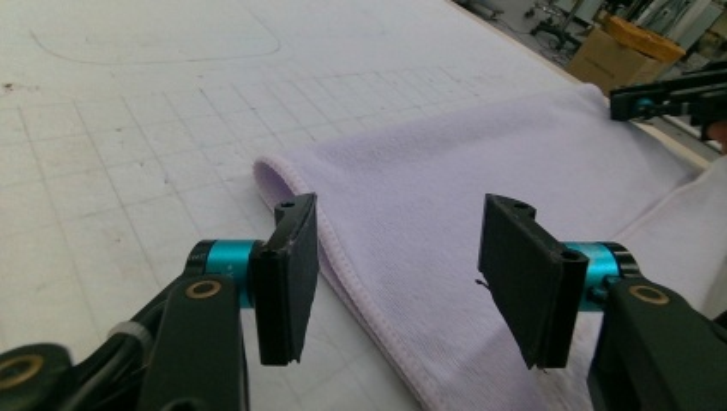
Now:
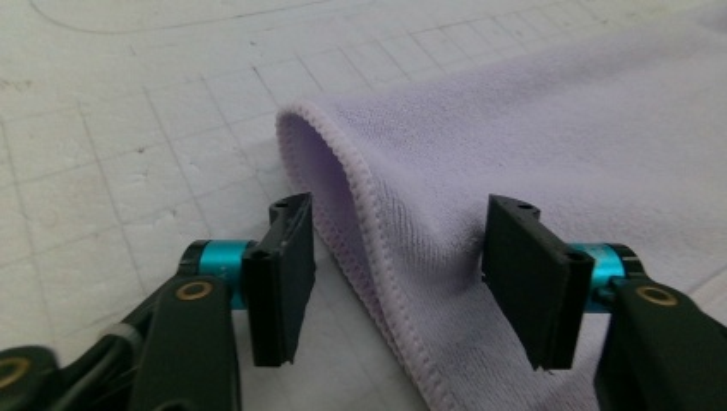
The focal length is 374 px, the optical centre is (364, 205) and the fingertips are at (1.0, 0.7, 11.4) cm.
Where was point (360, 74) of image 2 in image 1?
[278, 99]
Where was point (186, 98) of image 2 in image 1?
[151, 103]
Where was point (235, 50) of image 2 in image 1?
[187, 79]
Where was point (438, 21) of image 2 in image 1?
[335, 71]
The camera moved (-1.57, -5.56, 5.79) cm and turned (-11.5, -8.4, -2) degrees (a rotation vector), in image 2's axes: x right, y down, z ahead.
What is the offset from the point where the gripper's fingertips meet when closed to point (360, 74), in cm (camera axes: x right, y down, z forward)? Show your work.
Match in image 1: (278, 99)
Lens distortion: small
With the camera's turn undone = (278, 99) rotated by (11.5, 8.4, 2) degrees = (335, 13)
Disparity in y = 13 - 74 = -61 px
Pixels from centre = 13 - 205 = -192 px
Depth = (focal length · move down - pixels from centre · move ahead) / disparity = (374 · (-5.56) - (-192) · 5.79) / (-61) = (-2079.44 - (-1111.68)) / (-61) = -967.76 / (-61) = 15.9 cm
Right of the camera = (x - centre x) · depth / focal length = (360 - 364) · 15.9 / 374 = -0.2 cm
Down from the camera = (y - centre y) · depth / focal length = (74 - 205) · 15.9 / 374 = -5.6 cm
Offset = (right, down, depth) - fingertips = (-0.2, -5.6, 15.9) - (1.0, 0.7, 11.4) = (-1.2, -6.3, 4.5) cm
Is that point where the fingertips would close? no
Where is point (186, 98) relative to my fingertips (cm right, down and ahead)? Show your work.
Match in image 1: (151, 103)
Lens distortion: small
With the camera's turn undone = (151, 103) rotated by (11.5, 8.4, 2) degrees = (210, 20)
Disparity in y = 20 - 98 = -78 px
Pixels from centre = 20 - 205 = -185 px
Depth = (focal length · move down - pixels from centre · move ahead) / disparity = (374 · (-5.56) - (-185) · 5.79) / (-78) = (-2079.44 - (-1071.15)) / (-78) = -1008.29 / (-78) = 12.9 cm
Right of the camera = (x - centre x) · depth / focal length = (186 - 364) · 12.9 / 374 = -6.1 cm
Down from the camera = (y - centre y) · depth / focal length = (98 - 205) · 12.9 / 374 = -3.7 cm
Offset = (right, down, depth) - fingertips = (-6.1, -3.7, 12.9) - (1.0, 0.7, 11.4) = (-7.1, -4.4, 1.5) cm
Is that point where the fingertips would close? no
